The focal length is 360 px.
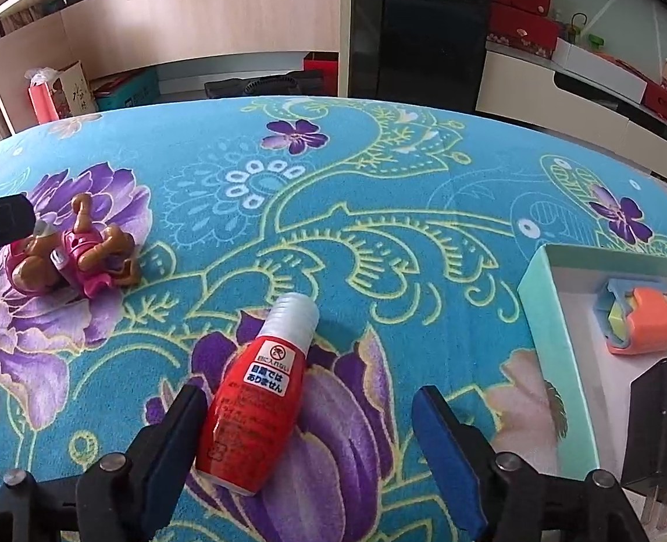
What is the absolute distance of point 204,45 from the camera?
1.092 meters

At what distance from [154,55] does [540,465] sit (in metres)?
1.586

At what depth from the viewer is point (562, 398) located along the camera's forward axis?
0.348 feet

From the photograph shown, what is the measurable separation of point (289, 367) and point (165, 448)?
50mm

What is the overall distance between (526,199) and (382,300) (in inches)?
4.98

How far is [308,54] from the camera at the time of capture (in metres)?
1.196

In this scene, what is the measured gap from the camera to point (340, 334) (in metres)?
0.140

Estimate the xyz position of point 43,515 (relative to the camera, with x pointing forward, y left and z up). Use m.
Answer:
(0.045, 0.064, -0.054)

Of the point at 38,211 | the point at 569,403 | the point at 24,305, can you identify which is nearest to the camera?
the point at 569,403

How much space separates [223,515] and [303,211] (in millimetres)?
143

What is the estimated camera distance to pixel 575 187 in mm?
214

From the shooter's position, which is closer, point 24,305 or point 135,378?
point 135,378

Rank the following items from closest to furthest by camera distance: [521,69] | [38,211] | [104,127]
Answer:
[38,211] < [104,127] < [521,69]

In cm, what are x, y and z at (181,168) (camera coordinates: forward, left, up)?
(20.8, 9.7, 6.8)

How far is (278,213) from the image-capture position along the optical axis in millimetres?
180

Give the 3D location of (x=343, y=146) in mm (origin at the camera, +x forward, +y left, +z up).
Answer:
(219, -7, 80)

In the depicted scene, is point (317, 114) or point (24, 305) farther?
point (317, 114)

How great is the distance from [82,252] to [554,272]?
22.1 cm

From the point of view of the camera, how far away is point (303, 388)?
12.5cm

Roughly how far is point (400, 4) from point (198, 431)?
113.1 cm

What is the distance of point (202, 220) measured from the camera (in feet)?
0.579

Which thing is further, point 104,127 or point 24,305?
point 104,127

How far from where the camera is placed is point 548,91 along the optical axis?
94.8 cm
